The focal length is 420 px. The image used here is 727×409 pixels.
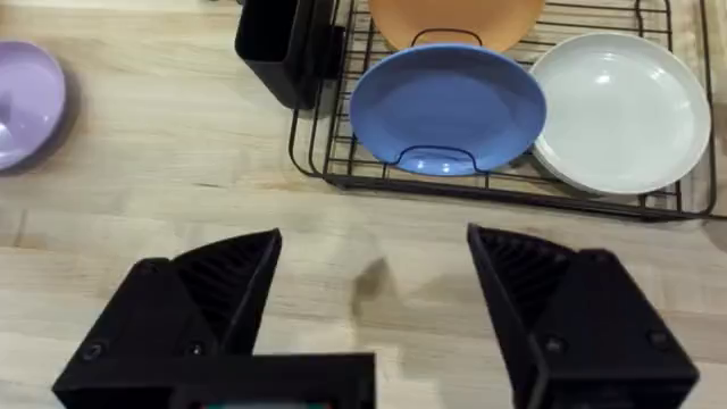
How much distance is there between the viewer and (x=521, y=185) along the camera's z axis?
452 millimetres

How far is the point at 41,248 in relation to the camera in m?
0.474

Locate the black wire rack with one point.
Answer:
(340, 170)

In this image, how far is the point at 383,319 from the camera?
1.406 ft

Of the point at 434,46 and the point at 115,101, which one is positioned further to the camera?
the point at 115,101

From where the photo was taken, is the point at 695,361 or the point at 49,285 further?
the point at 49,285

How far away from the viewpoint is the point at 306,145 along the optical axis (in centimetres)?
48.3

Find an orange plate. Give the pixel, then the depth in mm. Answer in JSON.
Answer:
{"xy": [456, 17], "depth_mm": 450}

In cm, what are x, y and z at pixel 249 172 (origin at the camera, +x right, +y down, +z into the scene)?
(-13.7, -3.1, 48.0)

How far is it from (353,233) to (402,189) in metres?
0.073

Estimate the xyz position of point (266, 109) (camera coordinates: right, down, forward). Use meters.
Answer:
(-0.122, -0.107, 0.498)

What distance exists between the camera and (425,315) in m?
0.427

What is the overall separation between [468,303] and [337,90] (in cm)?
27.7

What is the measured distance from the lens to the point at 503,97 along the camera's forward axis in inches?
14.50

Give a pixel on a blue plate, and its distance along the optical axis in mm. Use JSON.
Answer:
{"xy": [446, 108], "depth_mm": 391}

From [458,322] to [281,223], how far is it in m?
0.216

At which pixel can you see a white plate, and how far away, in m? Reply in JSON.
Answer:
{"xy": [620, 108], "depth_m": 0.437}

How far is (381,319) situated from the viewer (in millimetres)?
429

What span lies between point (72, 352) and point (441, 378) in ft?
1.278

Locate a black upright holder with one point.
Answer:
[284,46]

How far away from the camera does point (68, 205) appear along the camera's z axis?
485mm

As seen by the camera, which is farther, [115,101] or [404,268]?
[115,101]
